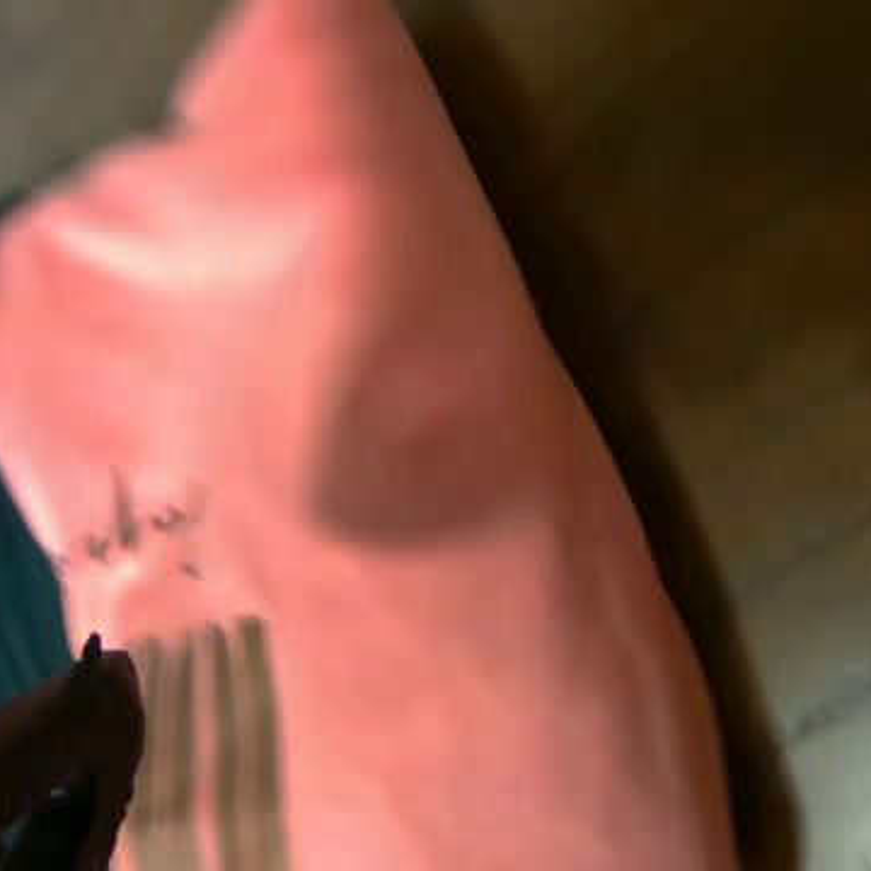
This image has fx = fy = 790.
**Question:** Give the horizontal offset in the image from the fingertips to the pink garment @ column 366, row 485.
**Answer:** 2.2 centimeters left.

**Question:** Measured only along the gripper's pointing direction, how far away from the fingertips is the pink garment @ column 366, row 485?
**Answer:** About 2.5 centimeters.

